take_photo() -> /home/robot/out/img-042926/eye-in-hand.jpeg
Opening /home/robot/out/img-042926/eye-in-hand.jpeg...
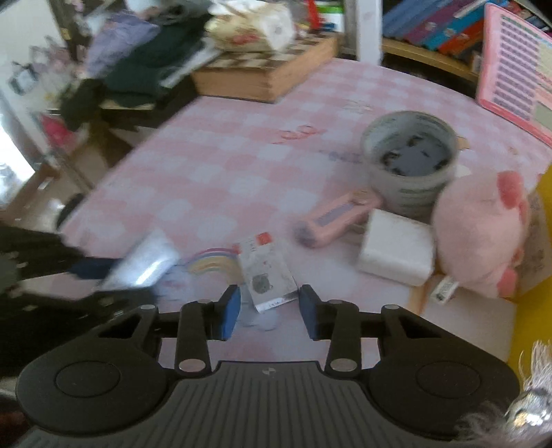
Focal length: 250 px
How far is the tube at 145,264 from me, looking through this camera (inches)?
6.9 inches

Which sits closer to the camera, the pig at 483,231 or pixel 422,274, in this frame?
the pig at 483,231

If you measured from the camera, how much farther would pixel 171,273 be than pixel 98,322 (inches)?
3.1 inches

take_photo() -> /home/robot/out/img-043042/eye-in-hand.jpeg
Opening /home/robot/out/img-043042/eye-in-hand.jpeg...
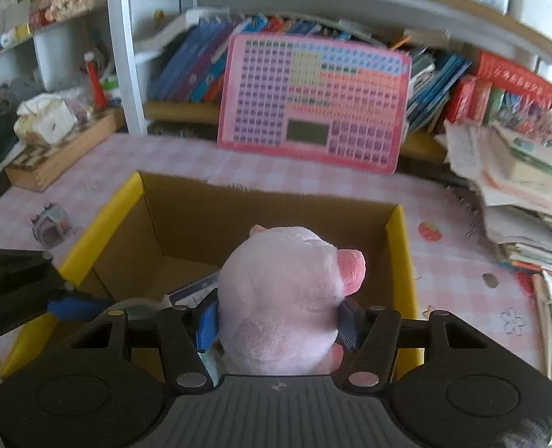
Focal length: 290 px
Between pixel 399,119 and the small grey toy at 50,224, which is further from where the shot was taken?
pixel 399,119

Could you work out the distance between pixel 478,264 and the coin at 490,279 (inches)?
1.1 inches

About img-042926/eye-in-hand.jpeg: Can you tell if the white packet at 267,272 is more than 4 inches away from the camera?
yes

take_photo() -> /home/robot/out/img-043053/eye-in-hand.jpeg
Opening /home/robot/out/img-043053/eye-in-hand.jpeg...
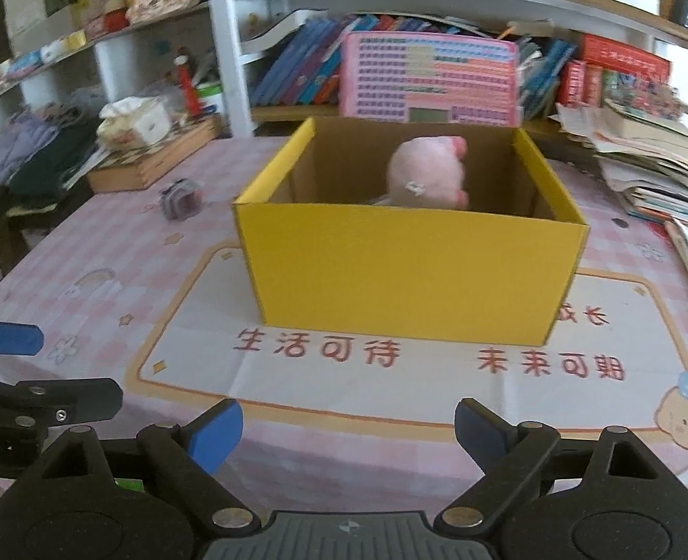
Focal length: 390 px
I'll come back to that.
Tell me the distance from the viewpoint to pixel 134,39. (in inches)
32.9 inches

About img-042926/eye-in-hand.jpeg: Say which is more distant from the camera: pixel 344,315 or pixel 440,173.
pixel 440,173

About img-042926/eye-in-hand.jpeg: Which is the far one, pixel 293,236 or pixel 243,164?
pixel 243,164

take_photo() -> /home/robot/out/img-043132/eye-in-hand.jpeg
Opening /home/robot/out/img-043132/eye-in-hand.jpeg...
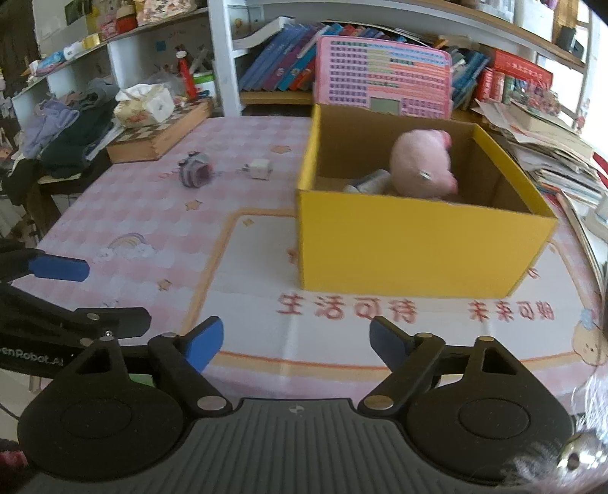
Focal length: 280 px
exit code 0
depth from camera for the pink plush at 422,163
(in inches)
10.6 inches

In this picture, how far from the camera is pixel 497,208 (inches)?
11.0 inches

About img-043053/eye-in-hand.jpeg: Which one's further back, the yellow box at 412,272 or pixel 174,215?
pixel 174,215

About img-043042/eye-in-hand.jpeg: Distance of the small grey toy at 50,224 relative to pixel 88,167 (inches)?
8.2 inches

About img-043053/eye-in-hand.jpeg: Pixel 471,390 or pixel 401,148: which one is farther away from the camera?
pixel 401,148

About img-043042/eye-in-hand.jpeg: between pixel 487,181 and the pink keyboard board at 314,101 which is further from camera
the pink keyboard board at 314,101

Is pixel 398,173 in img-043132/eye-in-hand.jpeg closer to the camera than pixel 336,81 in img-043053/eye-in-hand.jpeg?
yes

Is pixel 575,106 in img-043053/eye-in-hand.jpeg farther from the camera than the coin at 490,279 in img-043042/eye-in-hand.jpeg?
yes

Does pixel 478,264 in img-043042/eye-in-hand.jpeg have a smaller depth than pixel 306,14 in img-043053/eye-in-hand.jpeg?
yes

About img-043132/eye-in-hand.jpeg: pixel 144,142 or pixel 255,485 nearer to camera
pixel 255,485

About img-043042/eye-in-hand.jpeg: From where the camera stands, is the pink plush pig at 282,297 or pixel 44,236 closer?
the pink plush pig at 282,297

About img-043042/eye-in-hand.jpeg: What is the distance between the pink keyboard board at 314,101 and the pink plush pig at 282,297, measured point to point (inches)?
16.6 inches

